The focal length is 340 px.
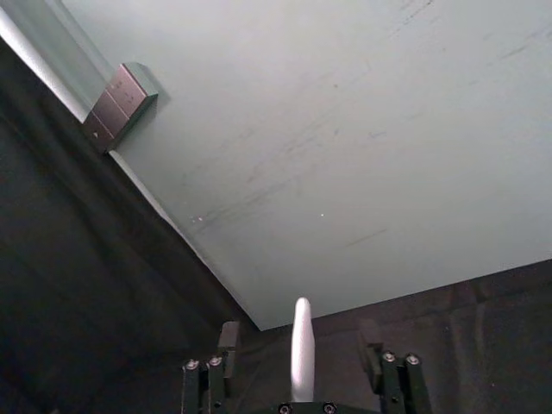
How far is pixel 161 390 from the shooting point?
1.947ft

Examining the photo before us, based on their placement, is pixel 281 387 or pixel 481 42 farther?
pixel 481 42

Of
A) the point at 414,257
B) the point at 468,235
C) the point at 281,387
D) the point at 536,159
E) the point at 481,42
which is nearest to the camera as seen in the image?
the point at 281,387

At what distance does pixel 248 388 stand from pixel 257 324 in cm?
62.0

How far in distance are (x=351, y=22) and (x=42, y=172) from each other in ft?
2.653

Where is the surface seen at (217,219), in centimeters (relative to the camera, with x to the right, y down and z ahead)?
(-15.4, 3.2, 90.6)

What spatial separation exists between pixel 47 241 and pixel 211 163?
458mm

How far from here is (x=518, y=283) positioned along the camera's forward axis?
1.033 ft

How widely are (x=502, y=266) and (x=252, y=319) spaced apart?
67.9 cm

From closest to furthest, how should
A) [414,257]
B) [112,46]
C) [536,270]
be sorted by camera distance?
[536,270]
[414,257]
[112,46]

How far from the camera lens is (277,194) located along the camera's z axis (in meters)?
0.790

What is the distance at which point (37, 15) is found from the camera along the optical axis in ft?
2.691

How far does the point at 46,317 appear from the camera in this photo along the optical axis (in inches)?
31.89

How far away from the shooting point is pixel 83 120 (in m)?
0.904

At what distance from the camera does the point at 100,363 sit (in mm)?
858

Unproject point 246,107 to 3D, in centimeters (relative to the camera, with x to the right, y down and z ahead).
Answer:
(-6.2, -21.2, 71.7)

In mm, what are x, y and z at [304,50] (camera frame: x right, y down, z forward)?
(52, -287, 618)

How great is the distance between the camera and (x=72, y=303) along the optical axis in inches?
33.36

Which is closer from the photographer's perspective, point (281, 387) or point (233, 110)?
point (281, 387)

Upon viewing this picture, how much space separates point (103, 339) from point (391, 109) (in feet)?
2.866

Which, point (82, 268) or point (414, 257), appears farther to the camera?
point (82, 268)

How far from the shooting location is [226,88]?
715 mm

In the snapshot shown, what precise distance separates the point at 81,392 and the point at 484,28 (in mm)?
1109
